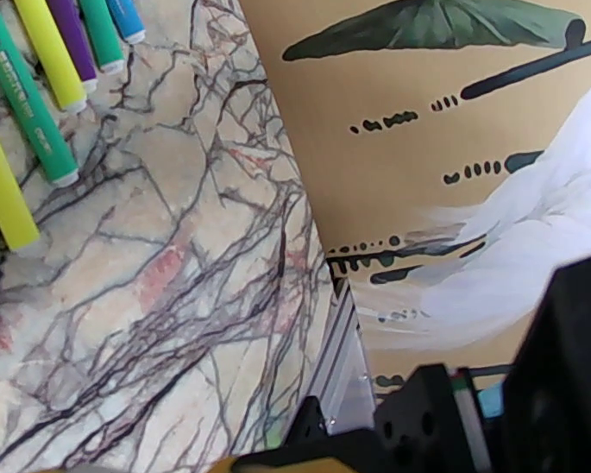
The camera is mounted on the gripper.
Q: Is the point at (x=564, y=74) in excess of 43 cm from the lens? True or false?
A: True
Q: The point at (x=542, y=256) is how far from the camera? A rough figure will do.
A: 68 cm
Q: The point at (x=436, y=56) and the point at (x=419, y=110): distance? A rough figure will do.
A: 7 cm
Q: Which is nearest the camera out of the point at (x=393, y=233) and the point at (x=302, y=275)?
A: The point at (x=302, y=275)
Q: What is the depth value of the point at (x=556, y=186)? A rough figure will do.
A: 64 cm
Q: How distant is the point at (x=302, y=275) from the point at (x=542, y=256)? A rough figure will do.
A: 32 cm
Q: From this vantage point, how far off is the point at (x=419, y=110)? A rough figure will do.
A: 64 cm
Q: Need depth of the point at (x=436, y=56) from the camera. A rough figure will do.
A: 61 cm
